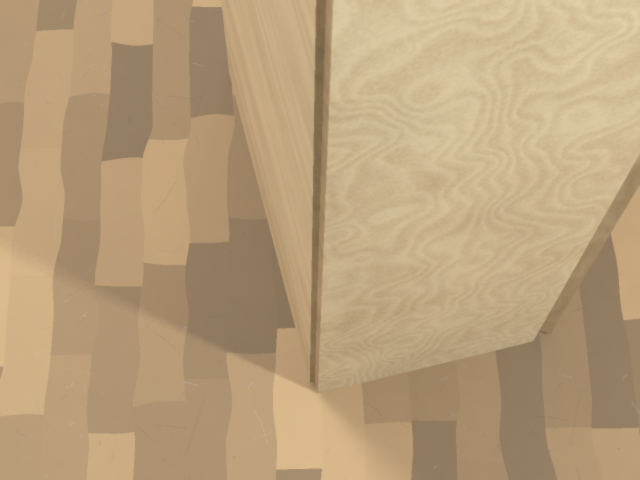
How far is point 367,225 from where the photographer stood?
530 millimetres

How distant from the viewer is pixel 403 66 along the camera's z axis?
40.8cm

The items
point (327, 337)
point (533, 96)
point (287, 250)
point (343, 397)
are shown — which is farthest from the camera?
point (343, 397)

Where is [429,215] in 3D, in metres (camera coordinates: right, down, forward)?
(0.052, -0.012, 0.538)

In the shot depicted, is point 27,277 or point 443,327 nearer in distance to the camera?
point 443,327

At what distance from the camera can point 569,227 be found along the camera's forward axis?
60.0 centimetres

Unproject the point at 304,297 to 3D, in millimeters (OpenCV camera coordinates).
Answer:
(-9, 34, 662)

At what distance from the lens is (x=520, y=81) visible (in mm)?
441

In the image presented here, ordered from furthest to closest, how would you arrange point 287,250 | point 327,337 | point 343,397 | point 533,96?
1. point 343,397
2. point 287,250
3. point 327,337
4. point 533,96

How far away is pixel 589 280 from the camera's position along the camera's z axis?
2.632 ft

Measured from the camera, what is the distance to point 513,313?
71.3cm

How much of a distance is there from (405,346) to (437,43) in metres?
0.35

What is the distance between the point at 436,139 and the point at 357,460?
338 mm

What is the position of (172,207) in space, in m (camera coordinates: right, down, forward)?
(-0.108, -0.024, 0.822)

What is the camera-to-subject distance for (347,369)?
73.2 centimetres

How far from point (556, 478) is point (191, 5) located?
0.46 metres

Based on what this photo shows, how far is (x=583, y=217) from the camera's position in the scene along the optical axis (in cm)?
59.1

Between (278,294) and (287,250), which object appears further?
(278,294)

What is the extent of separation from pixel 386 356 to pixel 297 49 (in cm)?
32.4

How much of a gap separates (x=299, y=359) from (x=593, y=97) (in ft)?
1.19

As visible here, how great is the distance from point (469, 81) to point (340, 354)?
303 mm

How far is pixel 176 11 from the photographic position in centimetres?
89.3

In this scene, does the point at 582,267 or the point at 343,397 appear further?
the point at 343,397
